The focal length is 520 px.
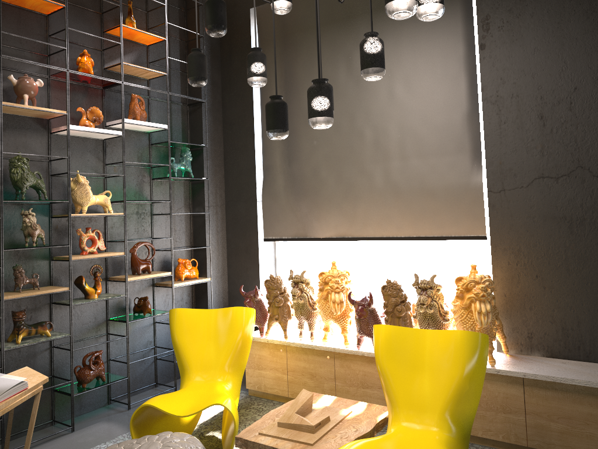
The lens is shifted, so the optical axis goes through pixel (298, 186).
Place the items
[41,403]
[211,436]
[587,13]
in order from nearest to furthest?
[587,13] → [211,436] → [41,403]

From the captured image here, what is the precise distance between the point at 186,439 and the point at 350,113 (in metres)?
2.94

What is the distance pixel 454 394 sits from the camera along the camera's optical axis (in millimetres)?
2707

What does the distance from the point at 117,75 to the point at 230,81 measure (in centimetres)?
122

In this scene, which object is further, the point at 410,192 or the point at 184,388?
the point at 410,192

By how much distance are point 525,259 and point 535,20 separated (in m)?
1.65

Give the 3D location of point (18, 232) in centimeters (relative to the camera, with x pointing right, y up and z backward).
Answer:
(-211, -34, -389)

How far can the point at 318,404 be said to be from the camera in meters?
3.33

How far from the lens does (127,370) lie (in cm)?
427

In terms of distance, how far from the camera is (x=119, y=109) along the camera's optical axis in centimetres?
469

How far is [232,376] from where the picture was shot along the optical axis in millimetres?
3702

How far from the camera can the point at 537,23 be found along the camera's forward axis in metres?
3.56

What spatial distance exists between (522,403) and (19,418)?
3.51 meters

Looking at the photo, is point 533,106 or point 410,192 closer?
point 533,106

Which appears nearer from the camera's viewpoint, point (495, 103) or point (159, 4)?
point (495, 103)

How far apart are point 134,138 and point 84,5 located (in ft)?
3.98

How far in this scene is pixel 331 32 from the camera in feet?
15.7

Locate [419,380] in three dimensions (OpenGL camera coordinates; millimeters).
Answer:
(662, -1064, -2847)

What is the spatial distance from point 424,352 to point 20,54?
3623mm

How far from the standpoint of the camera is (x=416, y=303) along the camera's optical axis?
3.93 meters

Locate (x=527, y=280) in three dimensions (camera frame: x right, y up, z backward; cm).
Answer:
(157, -65, -356)

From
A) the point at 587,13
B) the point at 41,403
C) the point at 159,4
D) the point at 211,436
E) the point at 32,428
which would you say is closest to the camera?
the point at 32,428

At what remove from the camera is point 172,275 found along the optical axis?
4724 mm
